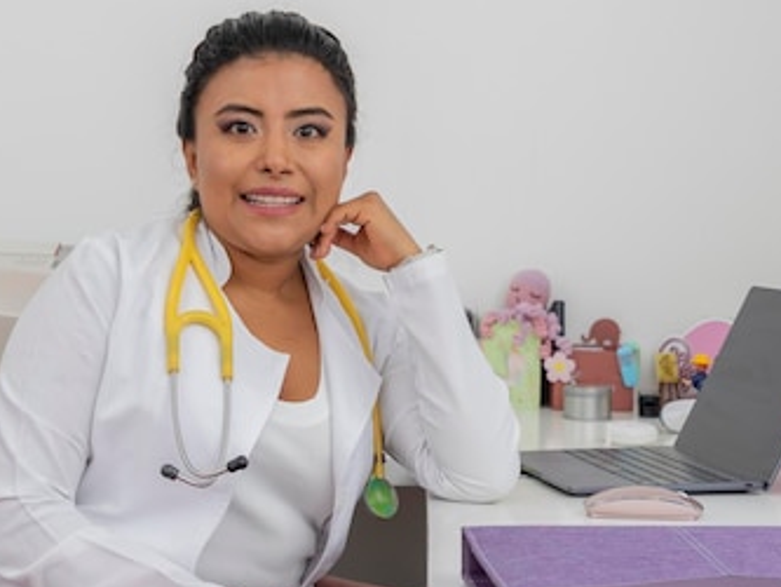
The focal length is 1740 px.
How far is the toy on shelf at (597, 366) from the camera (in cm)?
257.0
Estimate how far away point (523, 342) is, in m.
2.525
